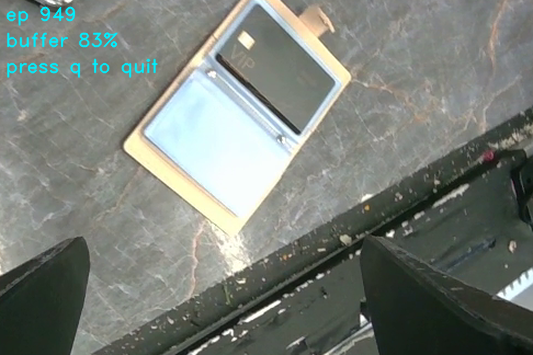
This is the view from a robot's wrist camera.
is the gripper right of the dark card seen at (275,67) Nope
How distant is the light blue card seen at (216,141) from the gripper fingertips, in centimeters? Around 19.0 cm
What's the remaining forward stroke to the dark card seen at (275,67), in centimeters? Around 20.6 cm
